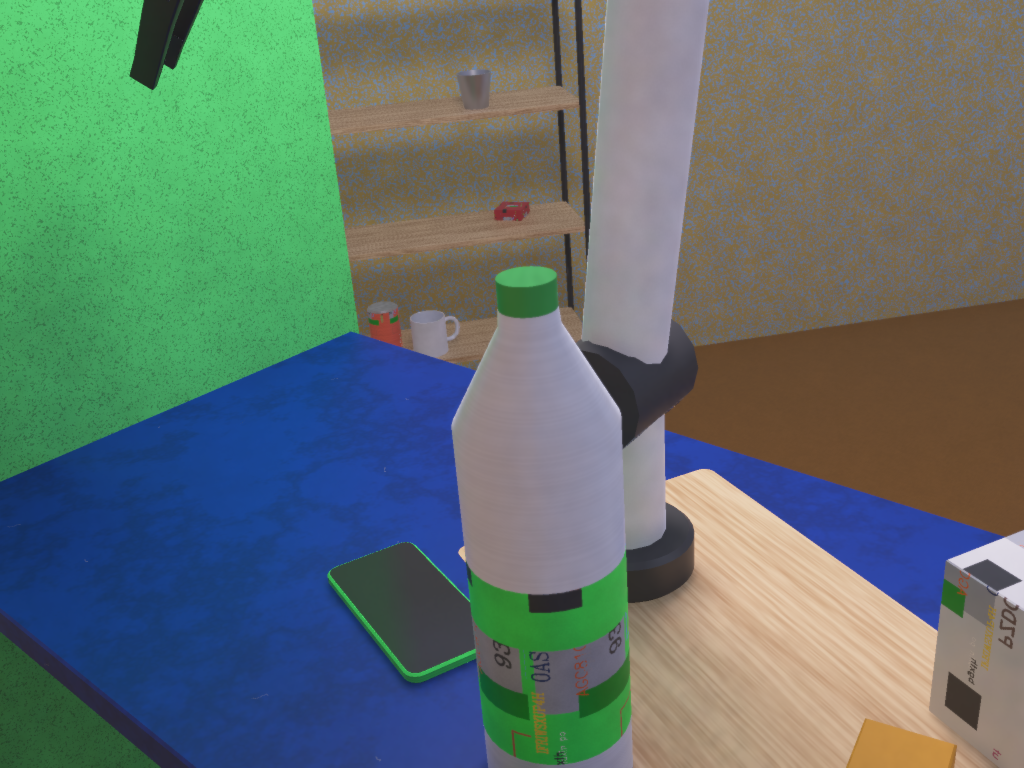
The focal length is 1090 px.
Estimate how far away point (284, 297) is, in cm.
124.1
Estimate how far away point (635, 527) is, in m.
0.792
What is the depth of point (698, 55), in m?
0.648
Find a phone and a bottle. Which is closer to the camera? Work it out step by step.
Phone: pixel (408, 610), depth ≈ 79.7 cm
Bottle: pixel (545, 540), depth ≈ 54.3 cm
Depths: 54.3 < 79.7
Closer to the camera: bottle
